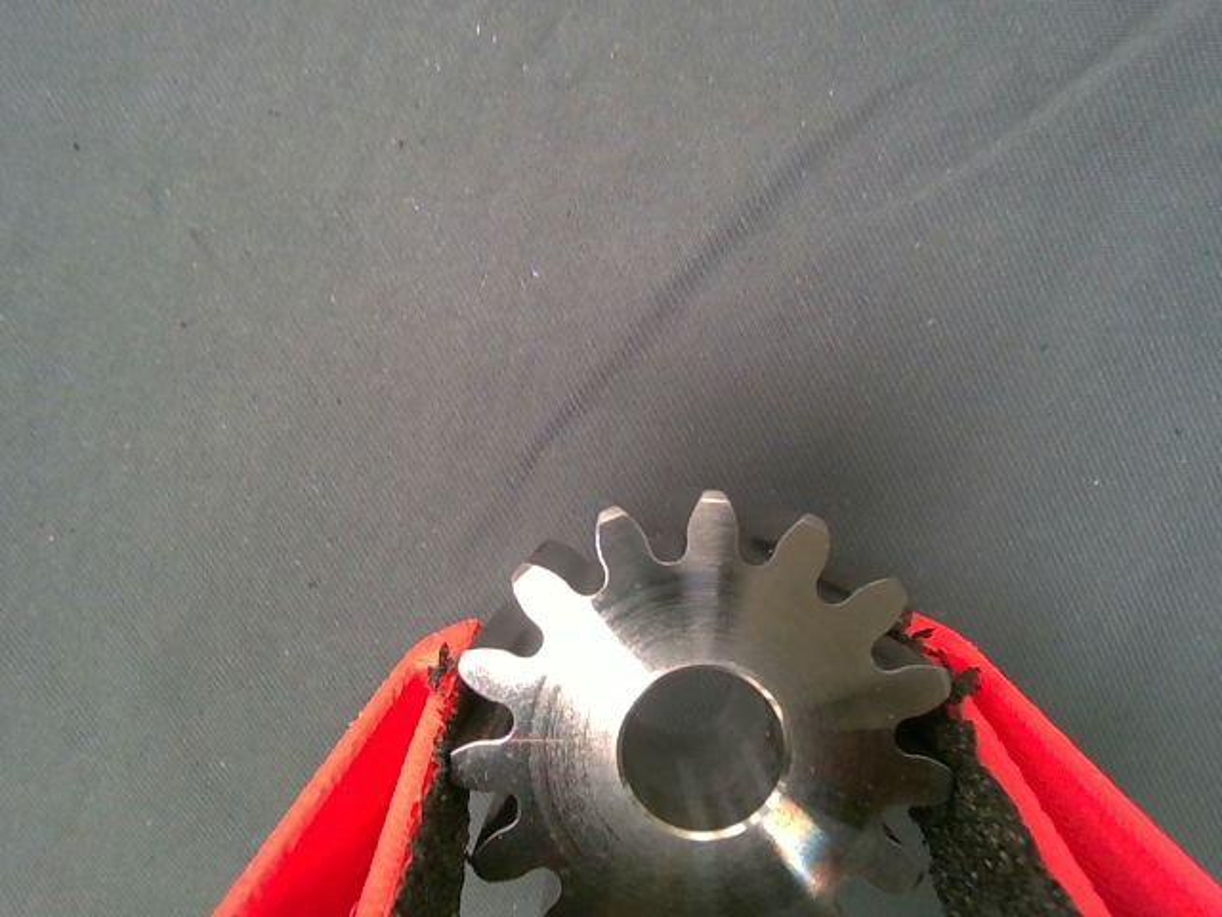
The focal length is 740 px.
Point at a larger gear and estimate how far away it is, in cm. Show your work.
Pixel: (707, 738)
Endpoints: (499, 703), (938, 703)
Apparent size = 938 - 499 = 439 px
Actual size ~ 4.3 cm
Distance = focal length * actual size / apparent size = 740 * 4.3 / 439 = 7.2 cm
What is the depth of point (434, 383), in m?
0.142
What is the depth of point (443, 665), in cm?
7.7
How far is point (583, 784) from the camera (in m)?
0.070
